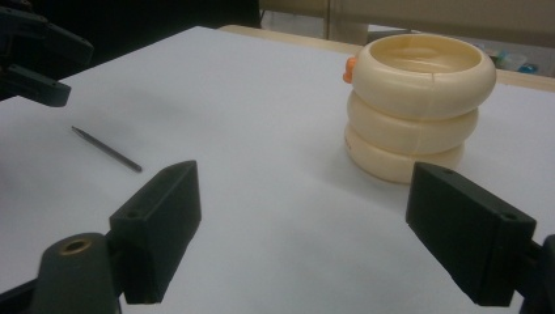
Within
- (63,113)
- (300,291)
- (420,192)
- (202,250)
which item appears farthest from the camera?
(63,113)

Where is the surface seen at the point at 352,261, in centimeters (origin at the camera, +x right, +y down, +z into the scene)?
(5.3, 7.3, 19.8)

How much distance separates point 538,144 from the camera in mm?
275

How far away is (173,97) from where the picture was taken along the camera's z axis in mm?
394

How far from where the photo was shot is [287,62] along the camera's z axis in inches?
18.04

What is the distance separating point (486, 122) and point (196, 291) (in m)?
0.331

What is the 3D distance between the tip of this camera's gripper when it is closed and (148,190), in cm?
5.7

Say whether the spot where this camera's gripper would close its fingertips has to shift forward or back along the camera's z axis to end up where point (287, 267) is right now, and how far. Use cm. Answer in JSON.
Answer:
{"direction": "forward", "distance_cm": 8.5}

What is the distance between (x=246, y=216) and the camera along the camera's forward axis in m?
0.234

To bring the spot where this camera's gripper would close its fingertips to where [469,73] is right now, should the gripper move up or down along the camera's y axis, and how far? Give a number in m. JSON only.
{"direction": "up", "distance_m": 0.061}

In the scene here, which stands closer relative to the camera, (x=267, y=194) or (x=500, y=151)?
(x=267, y=194)

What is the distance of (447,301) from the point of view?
17.3 centimetres

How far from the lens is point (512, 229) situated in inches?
2.57

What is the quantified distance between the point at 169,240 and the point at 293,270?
0.461 feet

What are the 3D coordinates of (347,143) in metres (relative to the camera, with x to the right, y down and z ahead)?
(0.065, -0.013, 0.263)

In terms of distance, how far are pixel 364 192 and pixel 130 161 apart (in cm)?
23.4

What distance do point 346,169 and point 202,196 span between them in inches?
5.27

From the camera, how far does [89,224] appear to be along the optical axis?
0.782 feet

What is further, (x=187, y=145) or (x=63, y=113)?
(x=63, y=113)

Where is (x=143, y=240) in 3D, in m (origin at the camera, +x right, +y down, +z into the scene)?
(-0.030, 0.019, 0.063)

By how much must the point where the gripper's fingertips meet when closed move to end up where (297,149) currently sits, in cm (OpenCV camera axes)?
(1.2, -1.4, 18.0)

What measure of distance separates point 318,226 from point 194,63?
0.377 meters

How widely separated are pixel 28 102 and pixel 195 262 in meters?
0.395

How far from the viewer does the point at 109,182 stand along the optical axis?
0.276m

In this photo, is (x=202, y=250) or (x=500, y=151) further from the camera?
(x=500, y=151)

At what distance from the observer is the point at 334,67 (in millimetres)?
433

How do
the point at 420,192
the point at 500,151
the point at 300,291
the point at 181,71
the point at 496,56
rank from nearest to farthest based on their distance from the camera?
the point at 420,192 → the point at 300,291 → the point at 500,151 → the point at 181,71 → the point at 496,56
